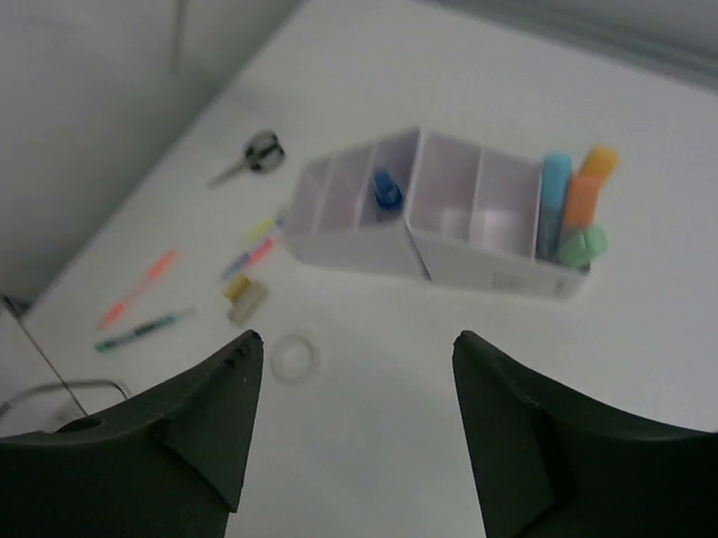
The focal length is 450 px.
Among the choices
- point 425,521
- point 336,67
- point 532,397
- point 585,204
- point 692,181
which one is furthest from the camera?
point 336,67

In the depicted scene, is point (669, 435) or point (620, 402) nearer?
point (669, 435)

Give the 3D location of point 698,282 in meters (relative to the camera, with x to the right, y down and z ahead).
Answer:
(0.307, 0.012, 0.396)

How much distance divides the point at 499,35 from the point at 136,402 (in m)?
0.617

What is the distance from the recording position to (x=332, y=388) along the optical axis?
1.495 feet

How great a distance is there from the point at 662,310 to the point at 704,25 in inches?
12.96

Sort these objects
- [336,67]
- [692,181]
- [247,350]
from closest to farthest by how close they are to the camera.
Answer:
[247,350], [692,181], [336,67]

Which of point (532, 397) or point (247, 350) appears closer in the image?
point (532, 397)

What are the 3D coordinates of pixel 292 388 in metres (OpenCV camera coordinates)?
(-0.069, 0.126, 0.468)

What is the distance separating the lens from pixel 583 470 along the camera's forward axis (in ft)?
0.205

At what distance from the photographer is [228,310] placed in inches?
20.68

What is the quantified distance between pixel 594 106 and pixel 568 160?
0.182 metres

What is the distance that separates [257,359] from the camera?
14.1cm

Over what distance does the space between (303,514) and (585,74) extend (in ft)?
1.837

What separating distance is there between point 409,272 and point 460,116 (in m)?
0.211

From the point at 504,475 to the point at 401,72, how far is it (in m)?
0.577

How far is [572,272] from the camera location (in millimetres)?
360

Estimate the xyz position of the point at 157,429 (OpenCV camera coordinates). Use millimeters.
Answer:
(-33, 26, 73)

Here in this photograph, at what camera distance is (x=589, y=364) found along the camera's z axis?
39.7 cm

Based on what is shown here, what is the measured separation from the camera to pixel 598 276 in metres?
0.422

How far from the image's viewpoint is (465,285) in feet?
1.461

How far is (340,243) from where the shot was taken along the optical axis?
42.0 centimetres
